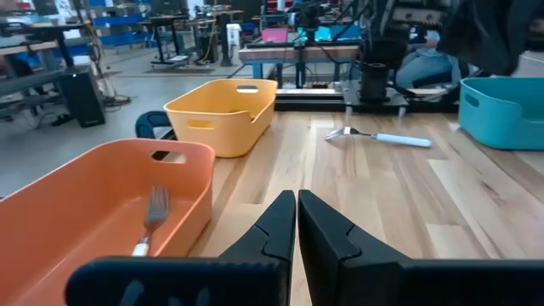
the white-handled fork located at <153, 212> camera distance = 0.310 meters
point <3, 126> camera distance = 3.088 meters
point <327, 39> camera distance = 1.655 meters
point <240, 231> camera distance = 0.292 meters
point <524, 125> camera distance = 0.383 meters
